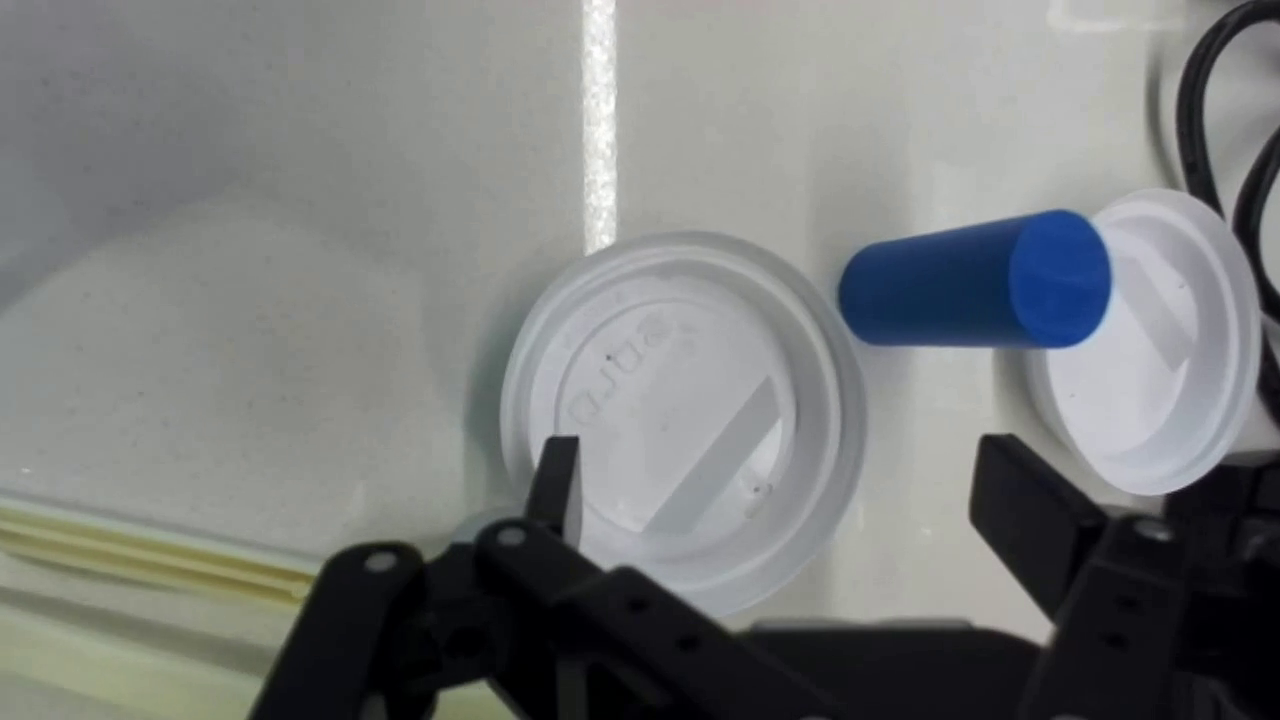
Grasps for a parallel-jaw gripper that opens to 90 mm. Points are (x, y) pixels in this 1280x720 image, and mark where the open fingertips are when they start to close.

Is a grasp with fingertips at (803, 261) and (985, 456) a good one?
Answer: No

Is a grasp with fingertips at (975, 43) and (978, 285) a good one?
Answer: No

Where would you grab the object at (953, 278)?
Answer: [[950, 183], [964, 391]]

